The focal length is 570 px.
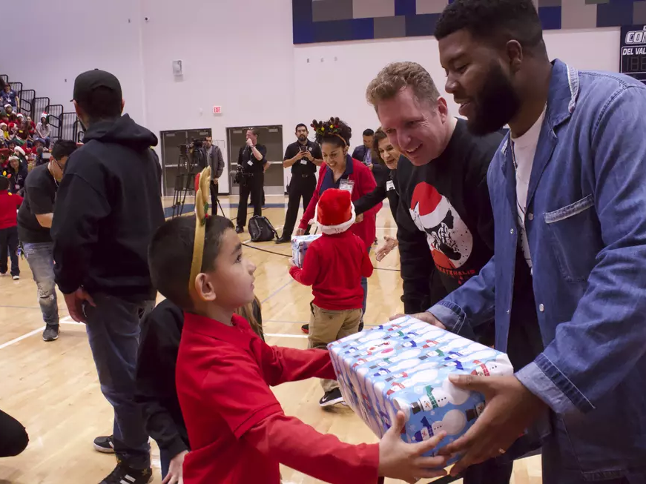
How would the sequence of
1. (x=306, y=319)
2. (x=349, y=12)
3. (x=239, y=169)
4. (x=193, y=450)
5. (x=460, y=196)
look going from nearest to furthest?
(x=193, y=450) → (x=460, y=196) → (x=306, y=319) → (x=239, y=169) → (x=349, y=12)

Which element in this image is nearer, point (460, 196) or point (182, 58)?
point (460, 196)

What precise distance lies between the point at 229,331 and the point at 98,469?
6.84ft

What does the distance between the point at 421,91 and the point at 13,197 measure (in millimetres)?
6874

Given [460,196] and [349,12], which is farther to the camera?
[349,12]

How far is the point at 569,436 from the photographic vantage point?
1.28 meters

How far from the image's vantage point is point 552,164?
4.16 feet

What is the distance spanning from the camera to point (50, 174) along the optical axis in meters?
4.51

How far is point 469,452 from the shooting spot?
3.77ft

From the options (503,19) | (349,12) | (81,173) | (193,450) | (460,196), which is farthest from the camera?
(349,12)

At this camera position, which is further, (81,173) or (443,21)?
(81,173)

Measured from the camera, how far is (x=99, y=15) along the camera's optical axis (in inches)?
719

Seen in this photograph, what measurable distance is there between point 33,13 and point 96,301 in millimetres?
20017

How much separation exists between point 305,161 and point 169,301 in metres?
7.67

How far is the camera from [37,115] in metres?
19.2

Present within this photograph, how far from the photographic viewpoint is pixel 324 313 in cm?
360

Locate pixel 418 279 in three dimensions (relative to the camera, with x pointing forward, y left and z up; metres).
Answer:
(2.57, -0.43, -0.17)

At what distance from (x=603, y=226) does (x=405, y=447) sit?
1.91ft

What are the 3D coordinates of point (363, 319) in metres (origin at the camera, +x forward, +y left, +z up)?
(5.27, -0.37, -0.72)

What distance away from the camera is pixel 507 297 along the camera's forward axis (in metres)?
1.52

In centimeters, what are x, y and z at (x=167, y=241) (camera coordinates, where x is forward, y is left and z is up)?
(157, 43, 0)

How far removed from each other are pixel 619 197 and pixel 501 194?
0.50m

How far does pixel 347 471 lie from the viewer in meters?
1.25
